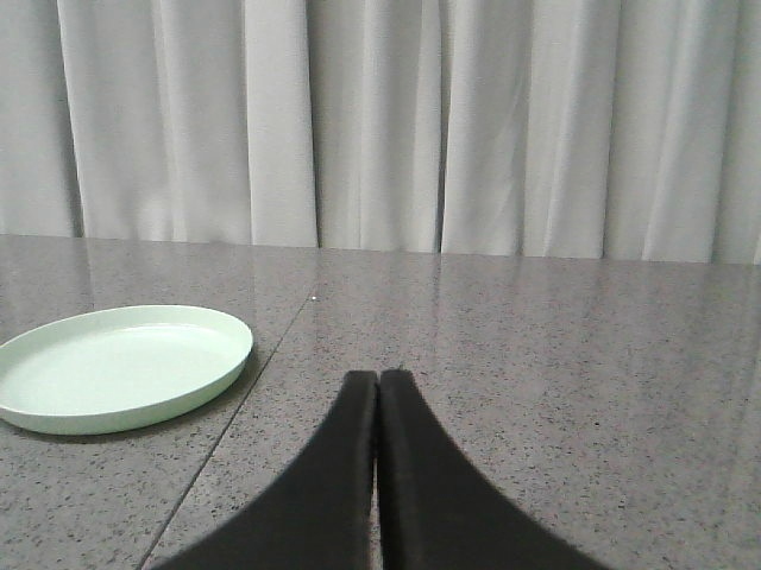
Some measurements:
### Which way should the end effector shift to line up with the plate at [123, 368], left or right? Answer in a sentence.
From the hand's current position, the plate at [123, 368] is to the left.

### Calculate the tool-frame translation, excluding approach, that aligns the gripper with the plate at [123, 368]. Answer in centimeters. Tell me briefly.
Shift 19.0 cm to the left and 16.2 cm down.

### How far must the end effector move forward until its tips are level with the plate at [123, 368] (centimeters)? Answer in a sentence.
The axial distance from the jaws to the plate at [123, 368] is 28.7 cm.

